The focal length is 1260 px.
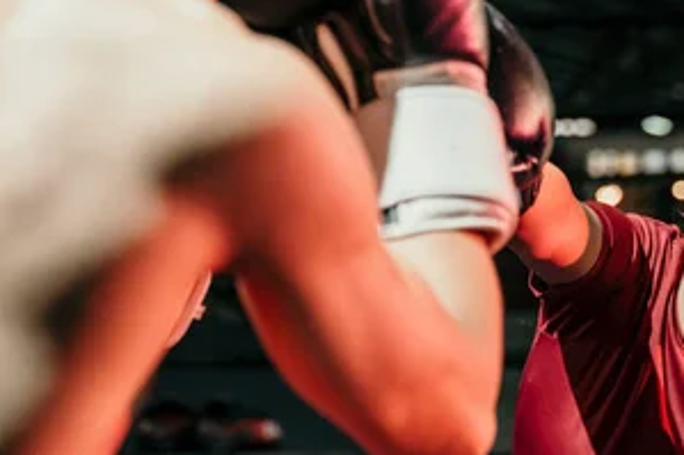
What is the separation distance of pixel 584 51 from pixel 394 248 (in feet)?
65.0

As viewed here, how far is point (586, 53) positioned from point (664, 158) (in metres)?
3.89

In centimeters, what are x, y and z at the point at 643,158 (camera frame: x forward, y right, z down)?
(1607, 390, -88)

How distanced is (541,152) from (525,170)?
0.08 ft

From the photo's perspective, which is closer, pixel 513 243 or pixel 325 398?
pixel 325 398

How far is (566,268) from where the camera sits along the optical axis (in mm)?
1661

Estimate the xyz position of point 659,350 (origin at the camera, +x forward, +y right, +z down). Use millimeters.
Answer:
(1703, 433, 169)

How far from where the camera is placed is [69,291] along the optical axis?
30.2 inches

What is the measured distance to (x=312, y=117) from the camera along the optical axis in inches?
30.0

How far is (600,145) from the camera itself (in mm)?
15537

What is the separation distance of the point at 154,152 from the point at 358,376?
191 mm

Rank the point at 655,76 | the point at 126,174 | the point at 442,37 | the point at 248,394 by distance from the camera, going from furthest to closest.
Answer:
1. the point at 655,76
2. the point at 248,394
3. the point at 442,37
4. the point at 126,174

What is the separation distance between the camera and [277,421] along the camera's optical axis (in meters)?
4.09

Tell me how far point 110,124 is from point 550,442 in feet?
3.66

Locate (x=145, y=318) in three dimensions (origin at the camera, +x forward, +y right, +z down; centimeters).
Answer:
(80, -12, 6)

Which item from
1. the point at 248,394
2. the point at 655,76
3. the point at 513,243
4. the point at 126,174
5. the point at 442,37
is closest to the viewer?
the point at 126,174

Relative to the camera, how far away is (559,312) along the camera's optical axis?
175 cm

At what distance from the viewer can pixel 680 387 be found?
5.53 feet

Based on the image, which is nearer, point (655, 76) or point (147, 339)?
point (147, 339)

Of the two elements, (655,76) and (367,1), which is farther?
(655,76)

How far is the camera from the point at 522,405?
5.87 ft

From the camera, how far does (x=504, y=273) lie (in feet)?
12.0

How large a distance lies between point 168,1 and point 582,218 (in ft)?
3.13
